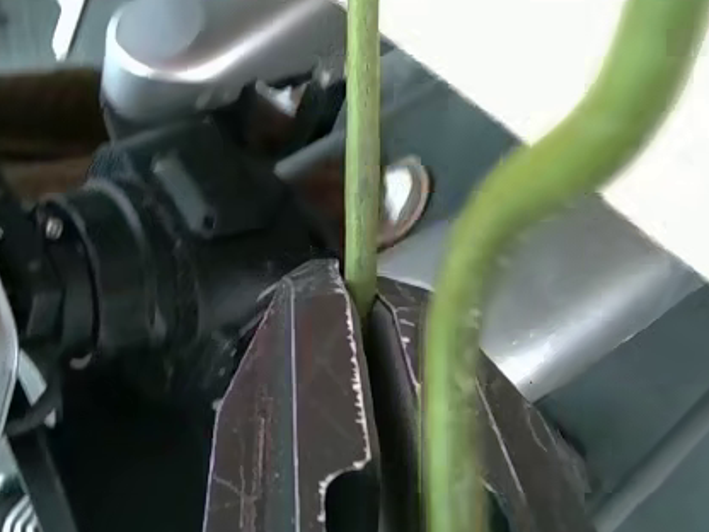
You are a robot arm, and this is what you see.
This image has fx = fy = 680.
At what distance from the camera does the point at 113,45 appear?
14.4 in.

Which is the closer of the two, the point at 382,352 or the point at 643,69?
The point at 643,69.

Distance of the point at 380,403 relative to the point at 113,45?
13.9 in.

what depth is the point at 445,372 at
2.5 in.

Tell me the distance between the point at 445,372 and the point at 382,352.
0.5 in.

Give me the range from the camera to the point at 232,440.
2.6 in.

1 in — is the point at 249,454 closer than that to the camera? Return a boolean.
False

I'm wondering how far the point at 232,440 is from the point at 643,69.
1.9 in.

